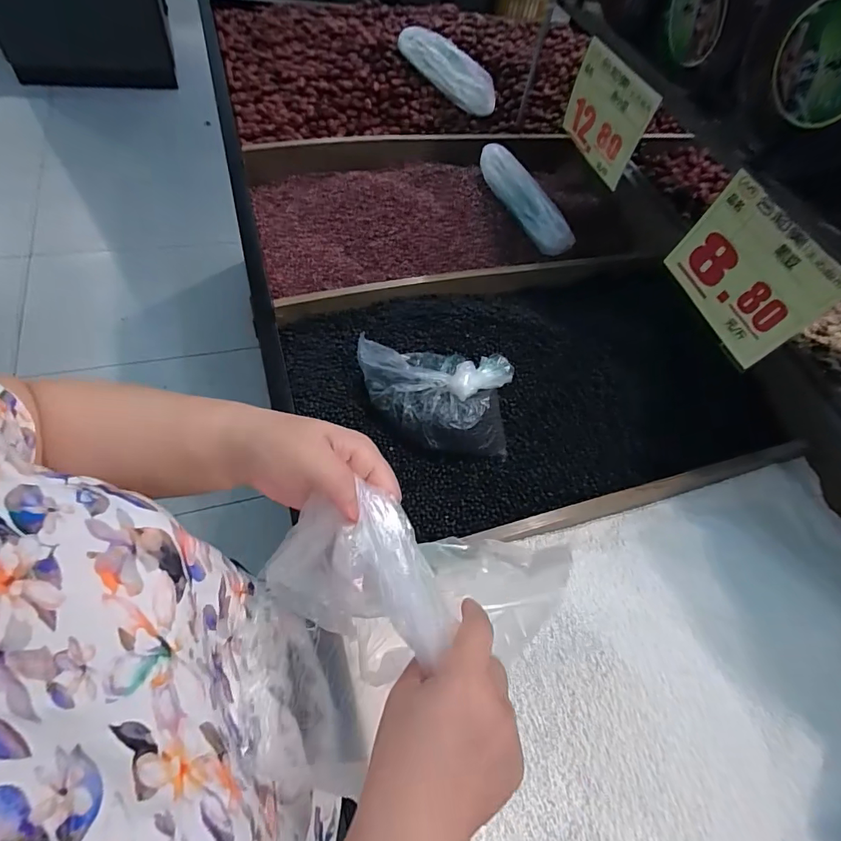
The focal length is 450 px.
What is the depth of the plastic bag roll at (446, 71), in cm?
102.9
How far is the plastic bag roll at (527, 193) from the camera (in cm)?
86.9
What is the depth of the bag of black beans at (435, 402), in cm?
62.3
